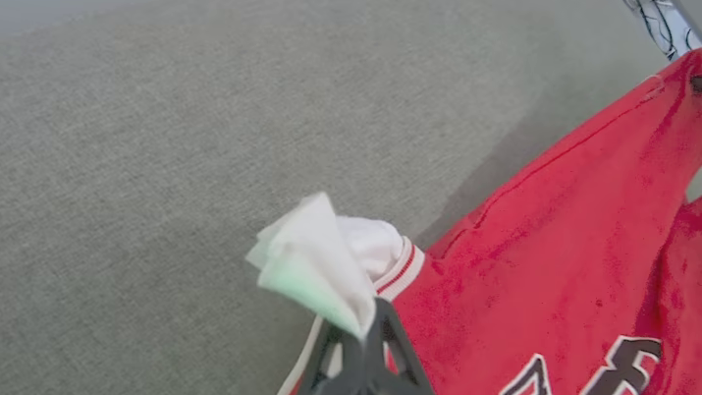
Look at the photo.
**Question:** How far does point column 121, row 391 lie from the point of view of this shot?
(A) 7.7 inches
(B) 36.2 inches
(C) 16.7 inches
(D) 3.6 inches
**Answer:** (A) 7.7 inches

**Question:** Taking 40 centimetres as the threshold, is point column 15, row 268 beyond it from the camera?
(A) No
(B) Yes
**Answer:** (A) No

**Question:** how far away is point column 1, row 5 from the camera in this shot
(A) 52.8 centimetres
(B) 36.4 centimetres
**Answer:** (B) 36.4 centimetres

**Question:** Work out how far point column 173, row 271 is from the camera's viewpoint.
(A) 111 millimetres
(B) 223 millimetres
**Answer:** (B) 223 millimetres

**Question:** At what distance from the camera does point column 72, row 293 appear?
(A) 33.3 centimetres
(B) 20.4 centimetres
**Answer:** (B) 20.4 centimetres

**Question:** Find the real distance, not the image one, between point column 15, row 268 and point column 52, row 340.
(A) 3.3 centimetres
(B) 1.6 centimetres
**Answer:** (A) 3.3 centimetres

